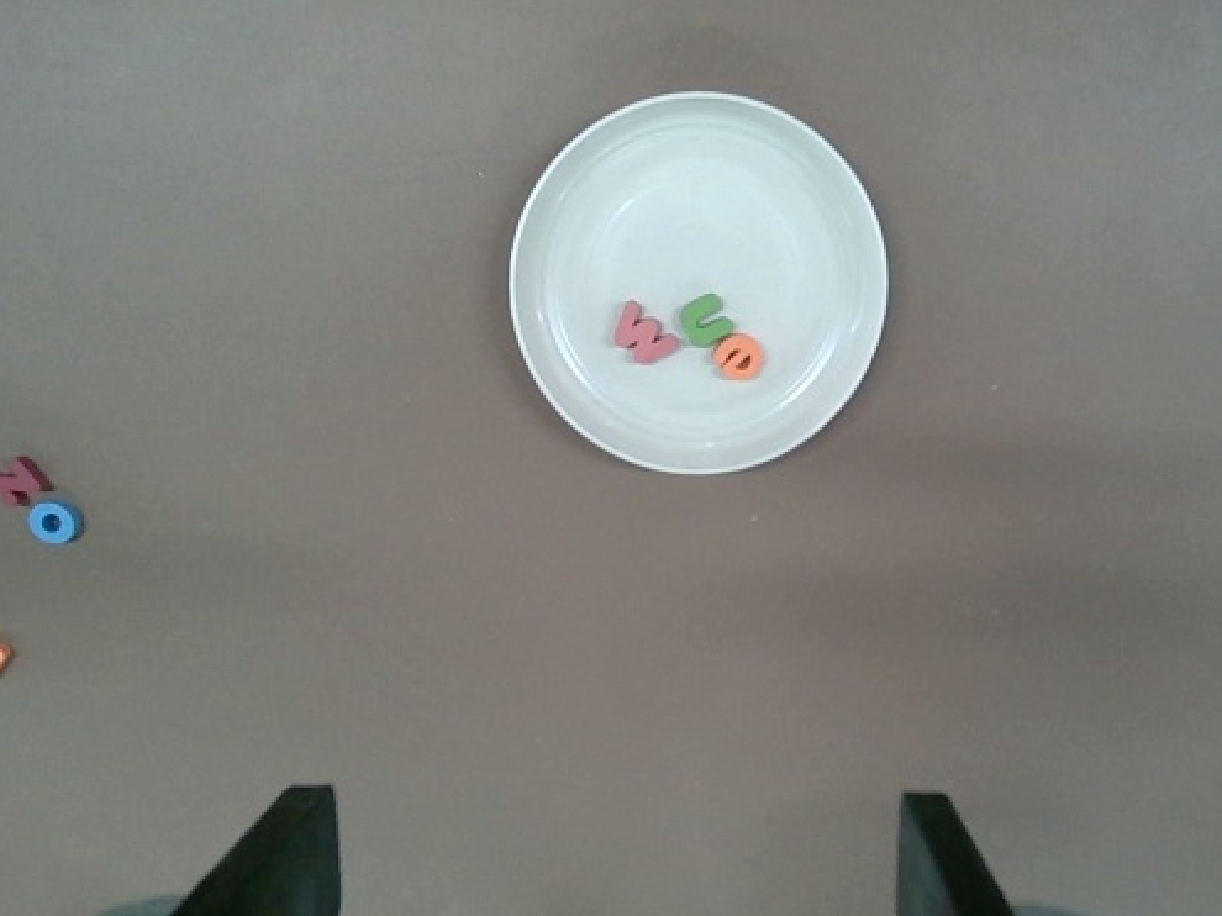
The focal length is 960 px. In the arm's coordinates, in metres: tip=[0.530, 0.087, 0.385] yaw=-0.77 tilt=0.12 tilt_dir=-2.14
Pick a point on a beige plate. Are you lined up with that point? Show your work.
Beige plate: at (635, 166)
Where the gripper would land: (646, 414)
Gap right in the picture ≈ -0.003 m
Gap up in the picture ≈ 0.132 m
Picture right, in the arm's axes = (cos(yaw), sin(yaw)) = (cos(-0.77), sin(-0.77)) = (0.718, -0.696)
Picture up, in the arm's axes = (-sin(yaw), cos(yaw)) = (0.696, 0.718)
Move = gap right * picture right + gap up * picture up = -0.003 * (0.718, -0.696) + 0.132 * (0.696, 0.718) = (0.090, 0.097) m
New position = tip + move = (0.530, 0.087) + (0.090, 0.097) = (0.620, 0.184) m
Distance to move = sqrt(0.090^2 + 0.097^2) = 0.132 m
Lined up (within 0.02 m)? 0.132 >= 0.02, so no
